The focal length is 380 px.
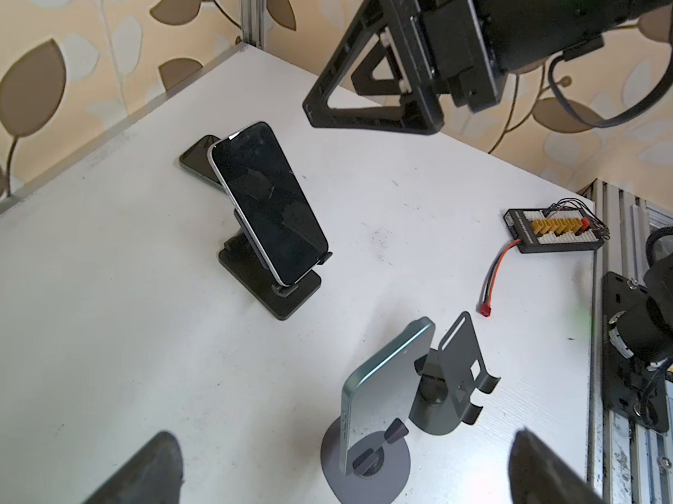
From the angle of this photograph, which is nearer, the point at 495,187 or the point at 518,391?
the point at 518,391

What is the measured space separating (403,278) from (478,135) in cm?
38.9

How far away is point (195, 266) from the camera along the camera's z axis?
0.45 m

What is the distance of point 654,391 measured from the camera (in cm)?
43.0

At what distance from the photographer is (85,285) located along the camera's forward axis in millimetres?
416

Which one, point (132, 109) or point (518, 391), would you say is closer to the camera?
point (518, 391)

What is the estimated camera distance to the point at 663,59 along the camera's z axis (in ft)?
1.69

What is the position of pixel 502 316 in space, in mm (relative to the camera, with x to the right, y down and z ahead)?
(211, 76, 472)

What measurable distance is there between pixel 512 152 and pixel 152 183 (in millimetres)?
624

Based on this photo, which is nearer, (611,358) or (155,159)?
(611,358)

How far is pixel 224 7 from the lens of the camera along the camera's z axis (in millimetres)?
683

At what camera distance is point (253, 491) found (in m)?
0.34

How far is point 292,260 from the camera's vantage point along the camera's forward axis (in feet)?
1.25

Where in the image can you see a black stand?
(276,299)

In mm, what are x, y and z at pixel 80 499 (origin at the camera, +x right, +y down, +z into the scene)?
(-207, 187, 318)

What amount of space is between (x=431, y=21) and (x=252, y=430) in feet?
1.13

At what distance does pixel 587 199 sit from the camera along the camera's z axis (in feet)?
2.04

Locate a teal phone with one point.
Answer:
[385,386]

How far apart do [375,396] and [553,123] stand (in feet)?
2.02
